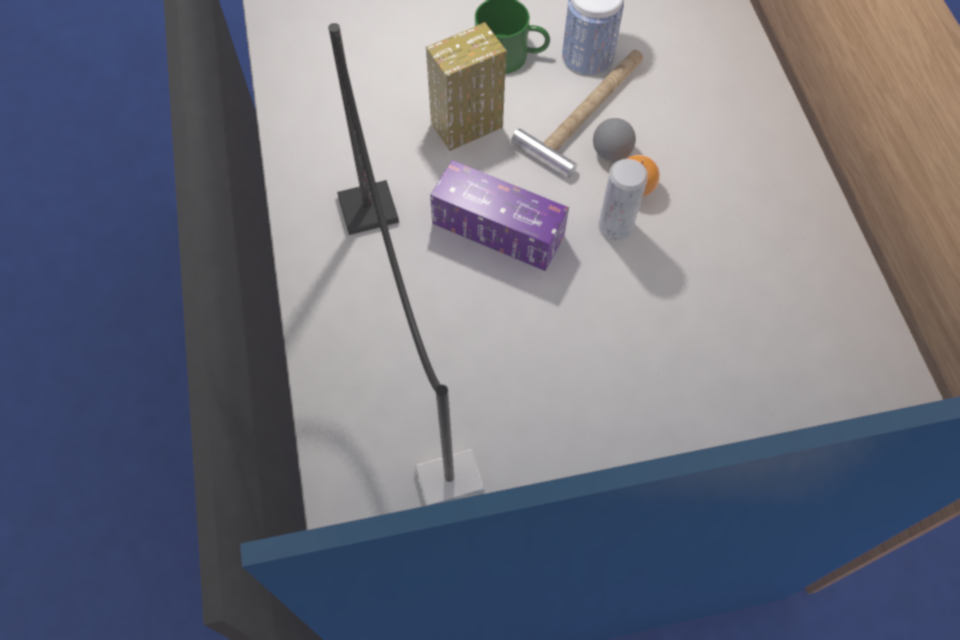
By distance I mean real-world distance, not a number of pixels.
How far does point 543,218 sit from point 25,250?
5.549 feet

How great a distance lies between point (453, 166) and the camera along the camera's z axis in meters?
1.297

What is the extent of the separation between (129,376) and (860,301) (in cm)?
168.3

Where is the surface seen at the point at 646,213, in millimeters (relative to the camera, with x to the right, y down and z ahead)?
(255, -163, 1351)

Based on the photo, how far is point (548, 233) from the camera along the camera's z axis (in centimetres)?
124.4

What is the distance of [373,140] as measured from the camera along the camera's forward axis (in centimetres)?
141.4

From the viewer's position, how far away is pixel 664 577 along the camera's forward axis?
4.290 feet

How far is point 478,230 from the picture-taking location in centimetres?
129.3

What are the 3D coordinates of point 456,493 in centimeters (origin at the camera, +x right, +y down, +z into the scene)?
(-3.0, 22.3, 113.4)

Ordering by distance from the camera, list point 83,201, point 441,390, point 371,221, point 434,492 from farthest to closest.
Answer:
point 83,201 → point 371,221 → point 434,492 → point 441,390

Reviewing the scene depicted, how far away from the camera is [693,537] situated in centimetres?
107.7

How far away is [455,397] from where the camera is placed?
1211 millimetres

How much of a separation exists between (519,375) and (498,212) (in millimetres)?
234

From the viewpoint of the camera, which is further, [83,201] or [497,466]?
[83,201]

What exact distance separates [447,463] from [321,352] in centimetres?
28.0

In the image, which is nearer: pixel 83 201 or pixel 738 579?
pixel 738 579

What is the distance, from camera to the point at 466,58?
49.89 inches

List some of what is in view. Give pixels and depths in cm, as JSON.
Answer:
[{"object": "box", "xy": [498, 215], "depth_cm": 125.8}, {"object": "mug", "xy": [510, 23], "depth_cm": 148.8}]
